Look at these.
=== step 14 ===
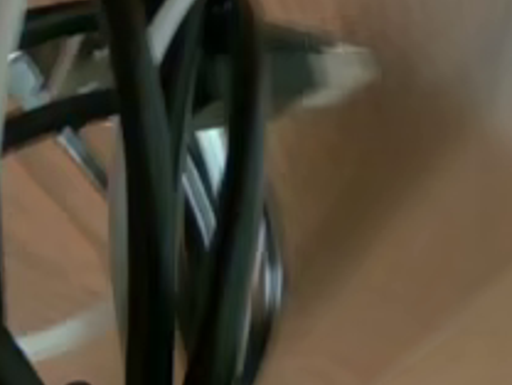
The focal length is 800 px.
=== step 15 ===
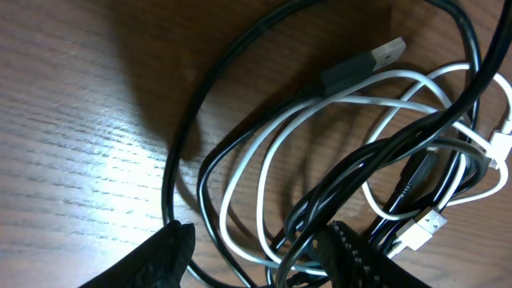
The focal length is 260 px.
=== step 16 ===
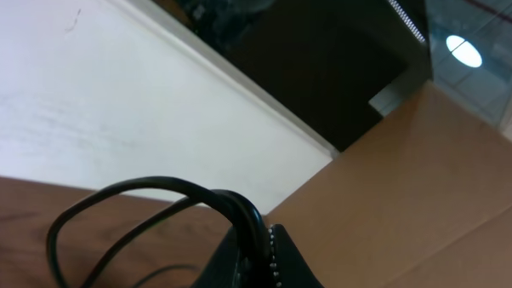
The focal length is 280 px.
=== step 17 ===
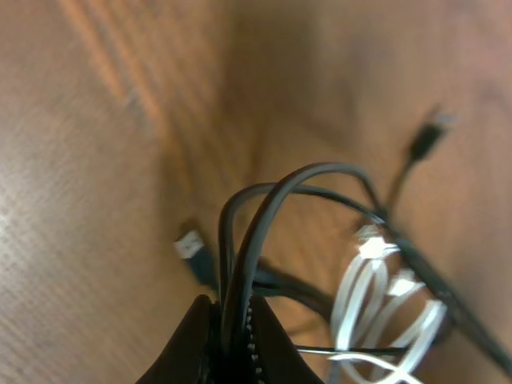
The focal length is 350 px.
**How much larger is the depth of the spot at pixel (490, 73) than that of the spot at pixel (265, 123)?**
9.0 cm

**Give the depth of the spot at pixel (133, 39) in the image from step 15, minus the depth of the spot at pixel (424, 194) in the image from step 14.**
-40.7 cm

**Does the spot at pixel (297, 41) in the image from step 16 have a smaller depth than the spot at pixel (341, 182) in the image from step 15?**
No

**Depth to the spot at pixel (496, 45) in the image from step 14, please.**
38.7 cm

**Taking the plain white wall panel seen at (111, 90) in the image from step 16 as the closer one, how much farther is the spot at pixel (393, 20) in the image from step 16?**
41.3 cm

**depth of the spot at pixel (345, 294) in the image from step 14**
55.6 cm

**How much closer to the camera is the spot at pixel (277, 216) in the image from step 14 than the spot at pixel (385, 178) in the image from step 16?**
53.9 cm

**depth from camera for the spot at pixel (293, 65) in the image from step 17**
22.2 cm

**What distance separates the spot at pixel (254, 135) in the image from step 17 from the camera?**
21.6 cm

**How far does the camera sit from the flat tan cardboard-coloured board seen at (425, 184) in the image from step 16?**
83.6 cm

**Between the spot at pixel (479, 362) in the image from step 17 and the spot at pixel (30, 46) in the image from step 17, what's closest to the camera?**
The spot at pixel (30, 46) in the image from step 17

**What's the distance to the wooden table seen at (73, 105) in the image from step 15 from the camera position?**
9.1 cm

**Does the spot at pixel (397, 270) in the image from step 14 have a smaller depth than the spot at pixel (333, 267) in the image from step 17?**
No

